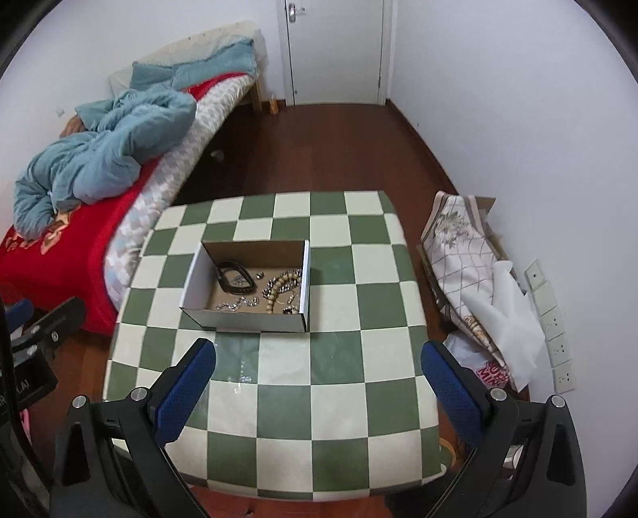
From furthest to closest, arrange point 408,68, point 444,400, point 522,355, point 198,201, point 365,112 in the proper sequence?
point 365,112
point 408,68
point 198,201
point 522,355
point 444,400

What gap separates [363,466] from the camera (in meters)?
0.241

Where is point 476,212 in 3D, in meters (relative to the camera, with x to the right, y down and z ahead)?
(0.556, -0.169, 0.740)

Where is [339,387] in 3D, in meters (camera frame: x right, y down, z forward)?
(0.028, 0.178, 0.311)

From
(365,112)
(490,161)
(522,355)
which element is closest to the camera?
(522,355)

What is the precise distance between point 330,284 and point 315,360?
0.128 meters

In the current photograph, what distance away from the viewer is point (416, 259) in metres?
0.980

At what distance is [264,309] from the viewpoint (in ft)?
1.258

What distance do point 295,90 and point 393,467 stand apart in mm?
2505

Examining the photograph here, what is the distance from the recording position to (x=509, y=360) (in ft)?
1.523

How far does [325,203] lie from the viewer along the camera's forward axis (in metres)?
0.523

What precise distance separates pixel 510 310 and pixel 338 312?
498 mm

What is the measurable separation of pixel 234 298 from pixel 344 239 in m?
0.225

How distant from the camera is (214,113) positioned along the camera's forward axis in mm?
963

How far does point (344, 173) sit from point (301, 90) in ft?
4.160

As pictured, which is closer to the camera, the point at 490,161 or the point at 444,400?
the point at 444,400

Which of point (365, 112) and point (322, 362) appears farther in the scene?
point (365, 112)

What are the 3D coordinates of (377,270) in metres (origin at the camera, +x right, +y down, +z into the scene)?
(0.102, 0.019, 0.421)

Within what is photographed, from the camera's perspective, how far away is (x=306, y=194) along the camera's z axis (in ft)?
1.775

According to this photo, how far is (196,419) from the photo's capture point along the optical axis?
0.277 m

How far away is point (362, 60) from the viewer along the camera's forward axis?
1.644 meters

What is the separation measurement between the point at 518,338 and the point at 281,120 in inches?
81.65
